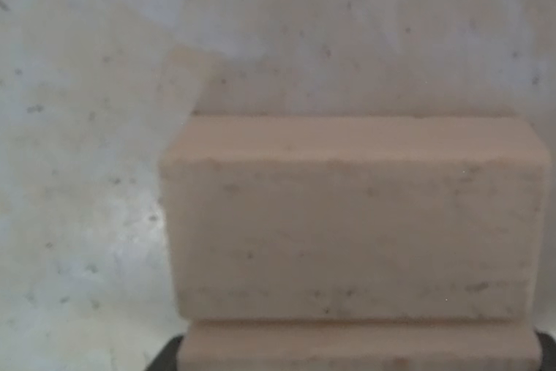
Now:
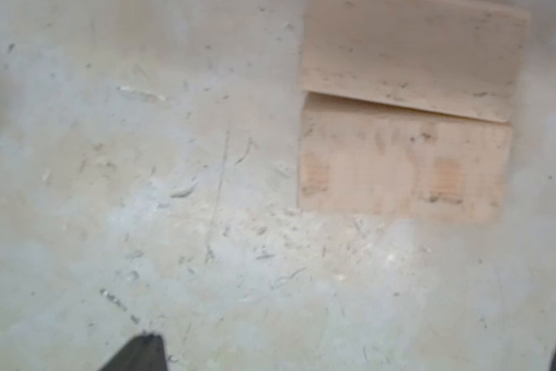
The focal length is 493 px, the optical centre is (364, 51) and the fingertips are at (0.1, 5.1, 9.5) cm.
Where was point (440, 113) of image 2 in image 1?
[416, 320]
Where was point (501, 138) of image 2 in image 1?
[521, 369]
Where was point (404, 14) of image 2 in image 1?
[326, 195]
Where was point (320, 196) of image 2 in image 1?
out of view
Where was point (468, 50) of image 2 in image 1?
[447, 226]
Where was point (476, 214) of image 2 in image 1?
out of view
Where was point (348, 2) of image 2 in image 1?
[231, 186]
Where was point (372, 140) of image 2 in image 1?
out of view
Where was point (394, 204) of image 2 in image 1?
out of view
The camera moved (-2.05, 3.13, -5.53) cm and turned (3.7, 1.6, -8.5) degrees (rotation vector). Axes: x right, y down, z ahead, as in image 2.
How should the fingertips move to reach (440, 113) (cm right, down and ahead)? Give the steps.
In image 1: (416, 320)
Lens distortion: small
Corrected for the turn = (416, 320) rotated by (-3.7, -1.6, 8.5) degrees = (360, 366)
Parallax in y = 366 - 113 = 253 px
Pixels from centre = 366 - 51 = 315 px
Depth = (focal length * move down - pixels from centre * move ahead) / parallax = (493 * 3.13 - 315 * (-5.53)) / 253 = (1543.09 - (-1741.95)) / 253 = 3285.04 / 253 = 13.0 cm
Right of the camera = (x - centre x) * depth / focal length = (440 - 364) * 13.0 / 493 = 2.0 cm
Down from the camera = (y - centre y) * depth / focal length = (113 - 51) * 13.0 / 493 = 1.6 cm
Offset = (right, down, depth) - fingertips = (2.0, 1.6, 13.0) - (0.1, 5.1, 9.5) = (1.9, -3.5, 3.5) cm
Would the fingertips close on that exact spot? no
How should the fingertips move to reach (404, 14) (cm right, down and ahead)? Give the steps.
In image 1: (326, 195)
Lens distortion: small
Corrected for the turn = (326, 195) rotated by (-3.7, -1.6, 8.5) degrees = (287, 222)
Parallax in y = 222 - 14 = 208 px
Pixels from centre = 222 - 51 = 171 px
Depth = (focal length * move down - pixels from centre * move ahead) / parallax = (493 * 3.13 - 171 * (-5.53)) / 208 = (1543.09 - (-945.63)) / 208 = 2488.72 / 208 = 12.0 cm
Right of the camera = (x - centre x) * depth / focal length = (404 - 364) * 12.0 / 493 = 1.0 cm
Down from the camera = (y - centre y) * depth / focal length = (14 - 51) * 12.0 / 493 = -0.9 cm
Offset = (right, down, depth) - fingertips = (1.0, -0.9, 12.0) - (0.1, 5.1, 9.5) = (0.9, -6.0, 2.5) cm
Would the fingertips close on that exact spot? no
